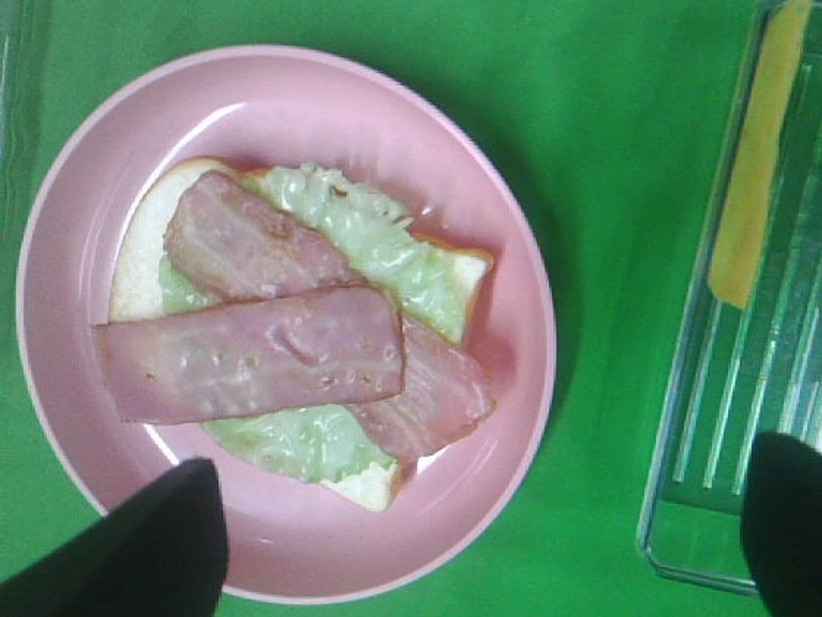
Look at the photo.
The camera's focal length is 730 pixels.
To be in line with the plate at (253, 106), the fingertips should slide 8 cm to the left.
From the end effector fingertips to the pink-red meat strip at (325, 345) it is 16 cm.
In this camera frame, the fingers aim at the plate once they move up.
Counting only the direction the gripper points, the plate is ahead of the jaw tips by 20 cm.
